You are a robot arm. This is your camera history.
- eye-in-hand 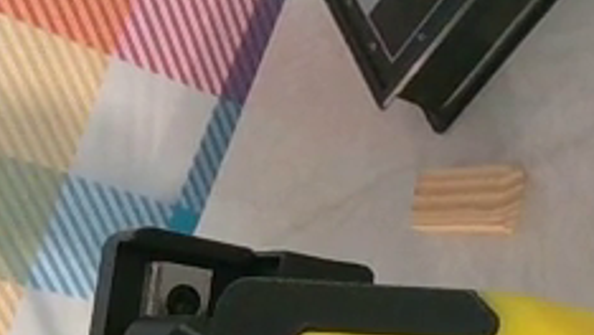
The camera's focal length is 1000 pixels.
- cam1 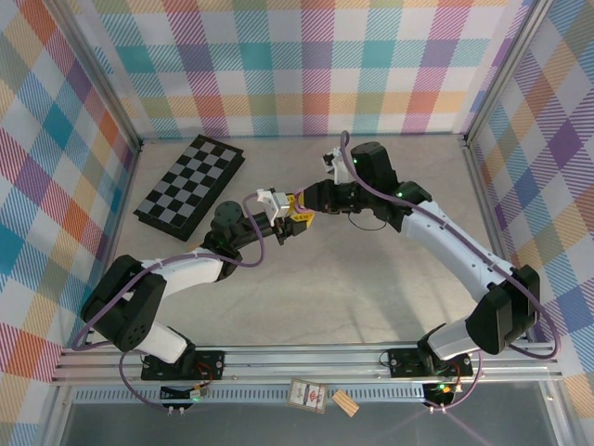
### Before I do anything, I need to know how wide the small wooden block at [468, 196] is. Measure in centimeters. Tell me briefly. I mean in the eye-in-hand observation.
Best guess: 3.3 centimetres.

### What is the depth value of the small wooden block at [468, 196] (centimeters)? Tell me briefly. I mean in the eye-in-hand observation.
Around 47.6 centimetres.

